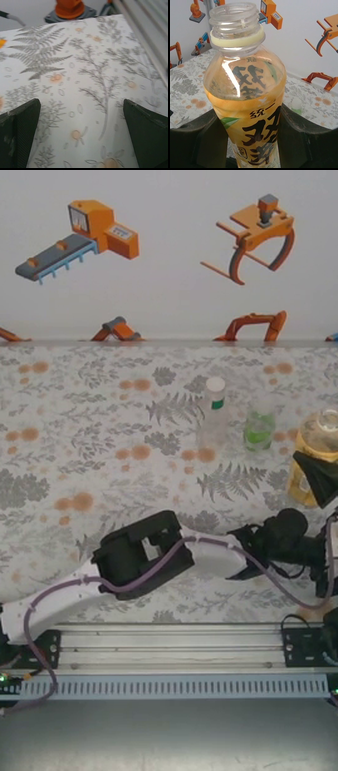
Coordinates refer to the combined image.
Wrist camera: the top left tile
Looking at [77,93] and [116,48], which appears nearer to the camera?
[77,93]

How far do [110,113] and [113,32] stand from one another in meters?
0.144

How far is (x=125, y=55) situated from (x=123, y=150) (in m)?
0.126

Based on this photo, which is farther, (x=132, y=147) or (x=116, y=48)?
(x=116, y=48)

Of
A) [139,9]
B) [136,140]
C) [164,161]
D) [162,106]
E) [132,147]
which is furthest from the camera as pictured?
[139,9]

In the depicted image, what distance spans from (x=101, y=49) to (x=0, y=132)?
0.172 meters

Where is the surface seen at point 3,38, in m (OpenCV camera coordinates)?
(-0.141, -0.080, 0.235)

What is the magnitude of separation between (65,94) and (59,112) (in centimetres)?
2.3

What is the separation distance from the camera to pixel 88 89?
0.169 metres

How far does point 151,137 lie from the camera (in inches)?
3.36

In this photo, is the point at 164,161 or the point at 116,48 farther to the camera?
the point at 116,48

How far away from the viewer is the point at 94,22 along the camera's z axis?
24.9 cm

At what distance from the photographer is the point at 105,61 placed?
193 mm

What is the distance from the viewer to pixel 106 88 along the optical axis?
0.169 m

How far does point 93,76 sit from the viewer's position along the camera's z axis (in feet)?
0.590

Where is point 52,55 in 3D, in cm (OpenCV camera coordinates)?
(-4.7, -4.4, 20.6)

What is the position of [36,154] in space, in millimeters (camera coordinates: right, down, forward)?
(-46, 68, 130)

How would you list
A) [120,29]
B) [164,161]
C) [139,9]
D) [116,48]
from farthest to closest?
[139,9] > [120,29] > [116,48] > [164,161]

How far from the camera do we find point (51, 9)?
1.002 ft

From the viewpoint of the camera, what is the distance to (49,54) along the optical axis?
207 mm

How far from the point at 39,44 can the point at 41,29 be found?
4.0 centimetres

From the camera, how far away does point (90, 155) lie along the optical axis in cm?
12.8

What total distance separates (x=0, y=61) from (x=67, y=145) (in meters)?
0.163
